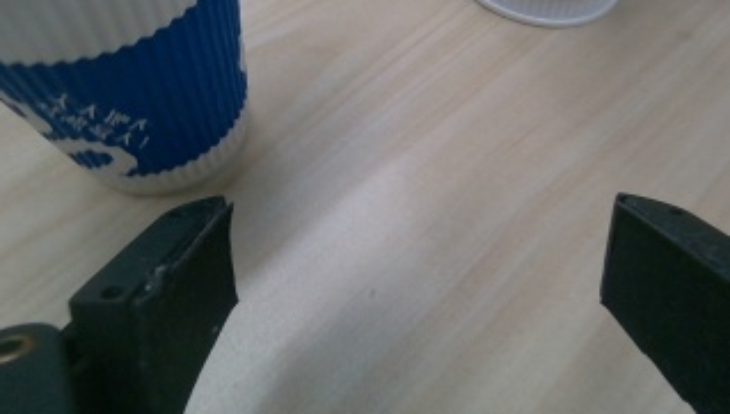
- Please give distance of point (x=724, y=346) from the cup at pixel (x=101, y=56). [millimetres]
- 117 mm
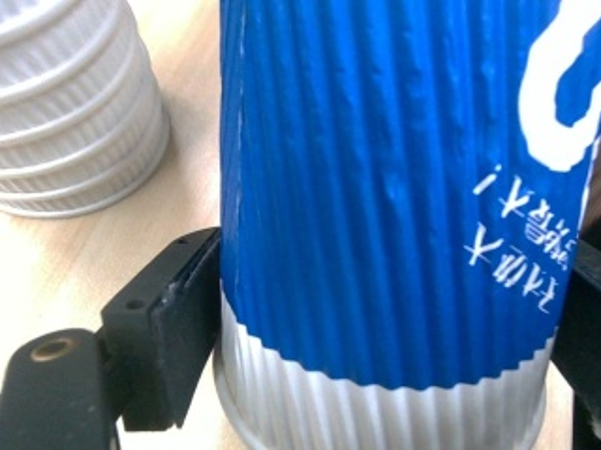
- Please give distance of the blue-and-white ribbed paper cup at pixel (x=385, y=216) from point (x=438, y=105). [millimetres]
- 14 mm
